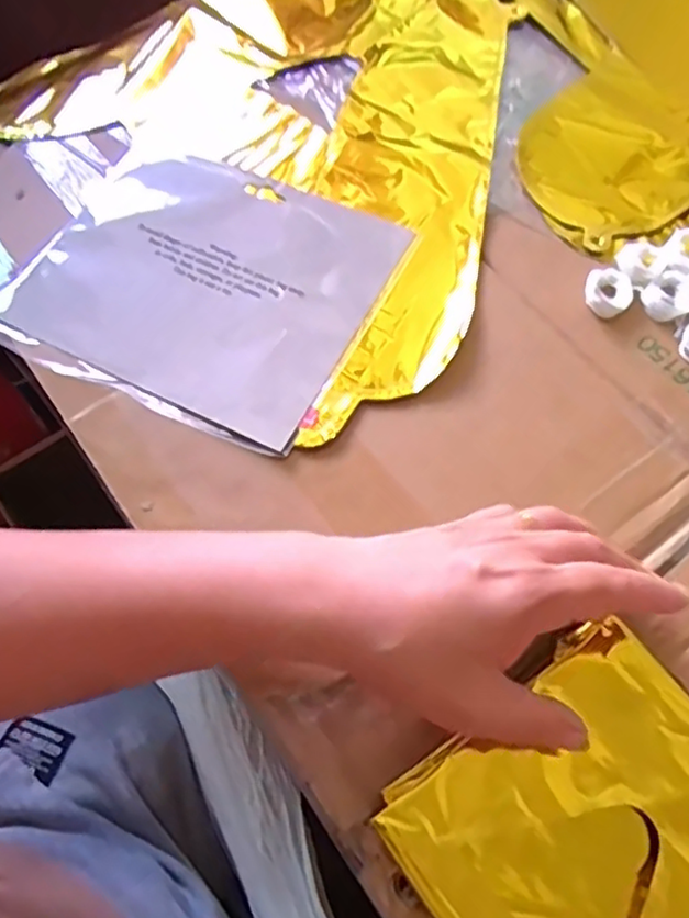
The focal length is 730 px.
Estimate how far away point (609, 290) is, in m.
0.407
